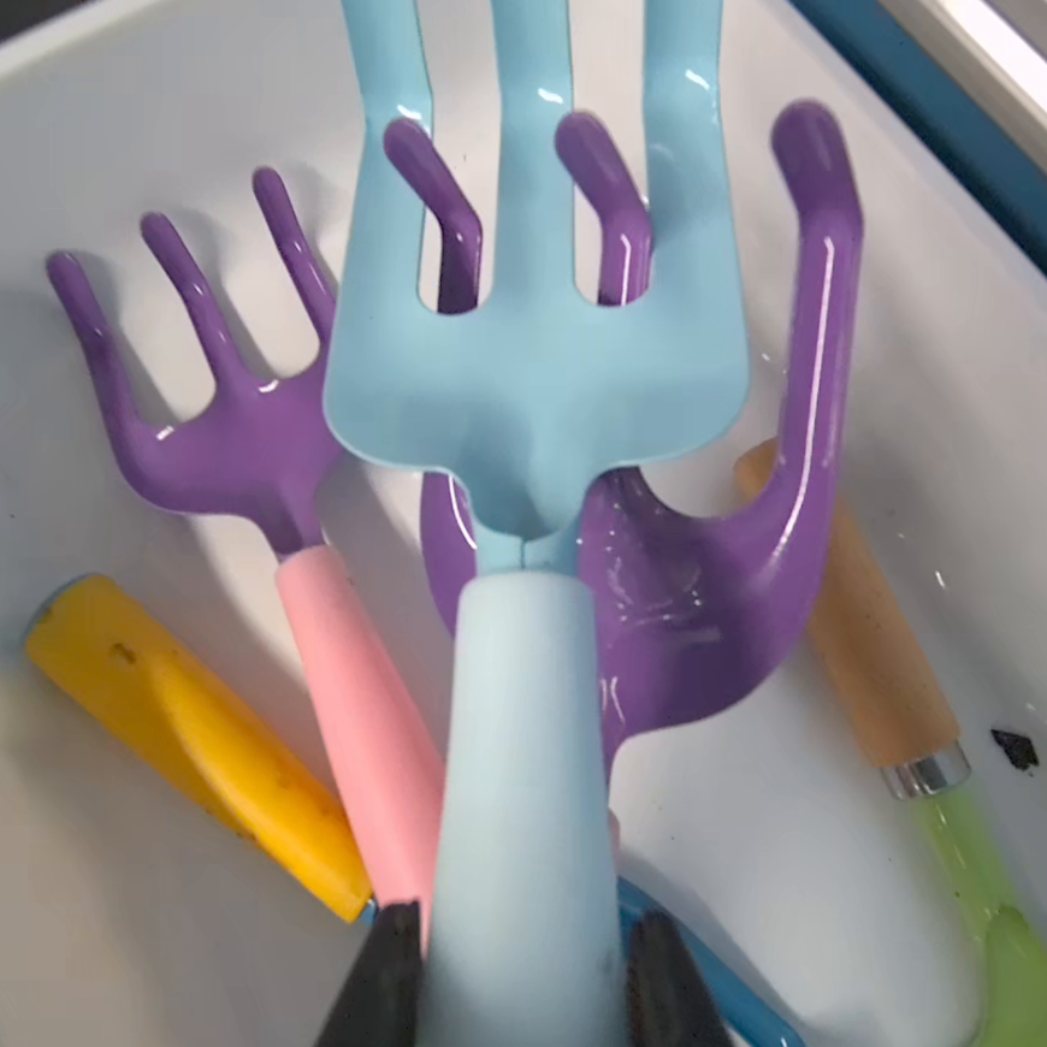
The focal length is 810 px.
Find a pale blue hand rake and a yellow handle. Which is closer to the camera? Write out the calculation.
Pale blue hand rake: pixel (533, 392), depth ≈ 12.9 cm
Yellow handle: pixel (100, 649), depth ≈ 18.4 cm
Compare the depths: 12.9 < 18.4
Closer: pale blue hand rake
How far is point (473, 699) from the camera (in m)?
0.10
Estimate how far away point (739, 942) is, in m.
0.19
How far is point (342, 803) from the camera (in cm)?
18.5
